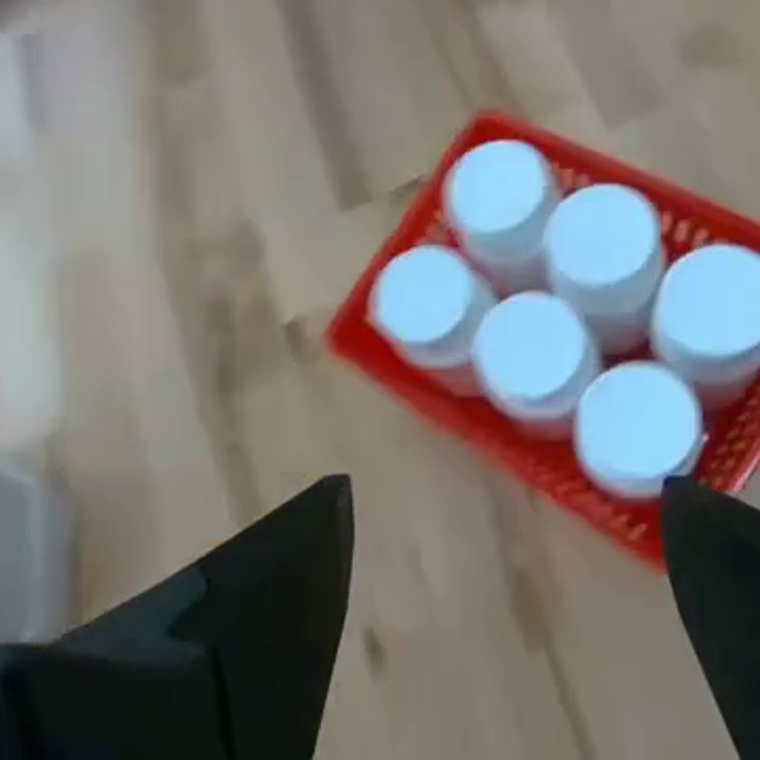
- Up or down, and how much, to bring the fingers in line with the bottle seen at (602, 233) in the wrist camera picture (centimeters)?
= 3 up
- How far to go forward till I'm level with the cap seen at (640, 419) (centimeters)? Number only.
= 10
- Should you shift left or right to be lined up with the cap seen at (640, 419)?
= right
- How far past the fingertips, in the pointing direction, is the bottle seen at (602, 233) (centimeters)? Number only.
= 13
